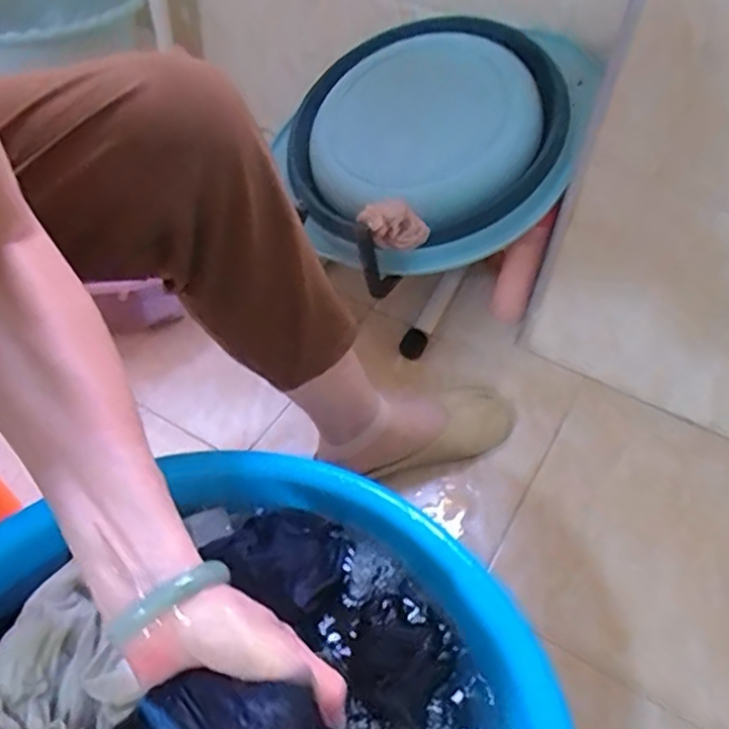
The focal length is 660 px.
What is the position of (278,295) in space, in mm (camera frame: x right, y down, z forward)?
(-67, -53, 514)

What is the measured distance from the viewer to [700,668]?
2.033ft

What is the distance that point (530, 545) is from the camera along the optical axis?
0.73 metres

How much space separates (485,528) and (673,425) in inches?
11.24

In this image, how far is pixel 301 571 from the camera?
506 mm

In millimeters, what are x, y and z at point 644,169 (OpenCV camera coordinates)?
(265, -184, 627)

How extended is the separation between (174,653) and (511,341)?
2.123 feet

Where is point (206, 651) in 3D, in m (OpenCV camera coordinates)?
(-0.079, 0.145, 0.335)

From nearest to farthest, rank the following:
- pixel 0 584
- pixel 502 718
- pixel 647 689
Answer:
pixel 502 718
pixel 0 584
pixel 647 689

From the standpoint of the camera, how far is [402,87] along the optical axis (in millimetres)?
790

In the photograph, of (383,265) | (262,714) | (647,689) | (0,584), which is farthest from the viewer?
(383,265)

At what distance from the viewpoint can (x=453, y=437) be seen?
31.56 inches

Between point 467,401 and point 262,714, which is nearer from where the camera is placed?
point 262,714

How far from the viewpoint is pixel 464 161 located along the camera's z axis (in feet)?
2.54

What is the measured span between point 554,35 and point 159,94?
555 mm

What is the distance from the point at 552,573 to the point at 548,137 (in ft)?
1.54

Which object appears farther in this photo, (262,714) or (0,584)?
(0,584)

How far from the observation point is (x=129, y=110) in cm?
40.5

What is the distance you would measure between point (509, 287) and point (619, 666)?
0.46 m

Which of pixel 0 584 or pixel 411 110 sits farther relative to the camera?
pixel 411 110

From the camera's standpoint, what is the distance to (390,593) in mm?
538

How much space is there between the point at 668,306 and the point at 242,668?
576 mm

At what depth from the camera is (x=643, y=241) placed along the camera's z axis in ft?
2.24
